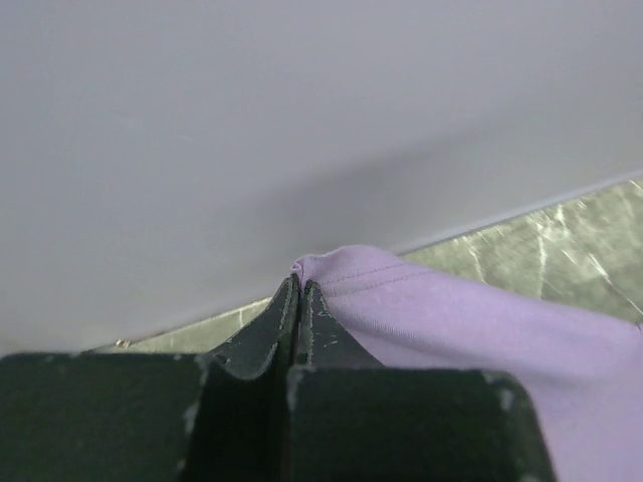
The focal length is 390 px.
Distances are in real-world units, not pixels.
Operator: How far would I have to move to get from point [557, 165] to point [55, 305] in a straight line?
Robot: 16.2 in
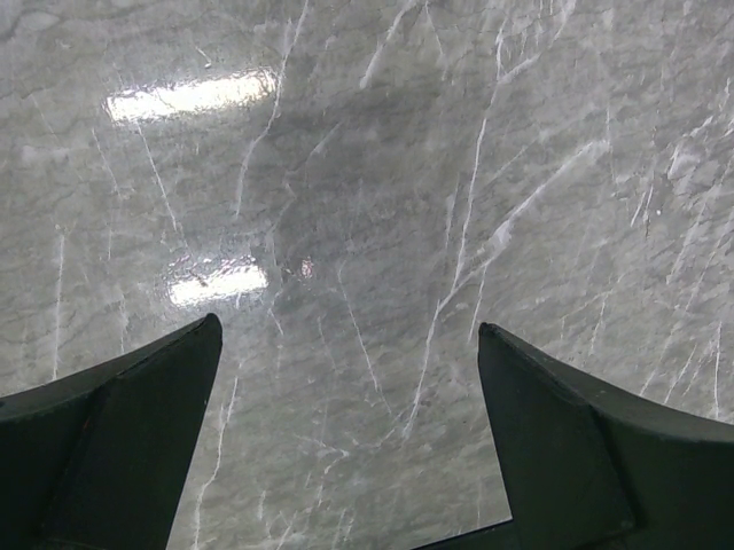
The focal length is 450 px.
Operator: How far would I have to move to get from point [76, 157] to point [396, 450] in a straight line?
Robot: 11.2 in
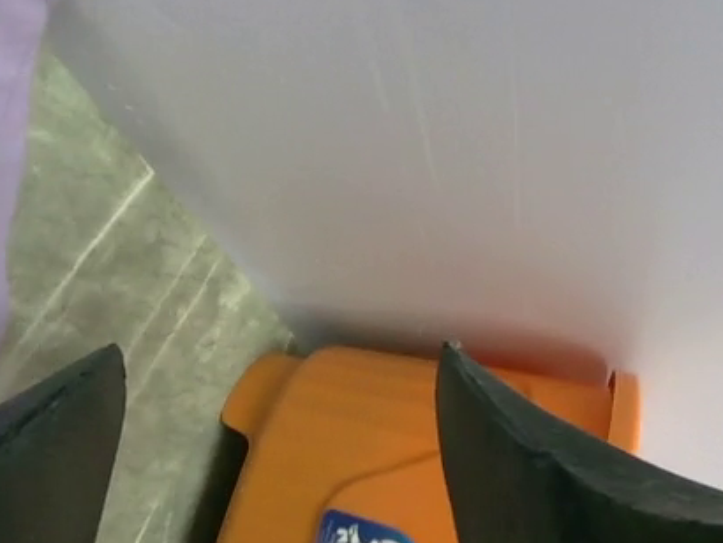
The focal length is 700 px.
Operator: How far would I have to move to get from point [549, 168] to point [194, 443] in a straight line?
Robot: 7.4 in
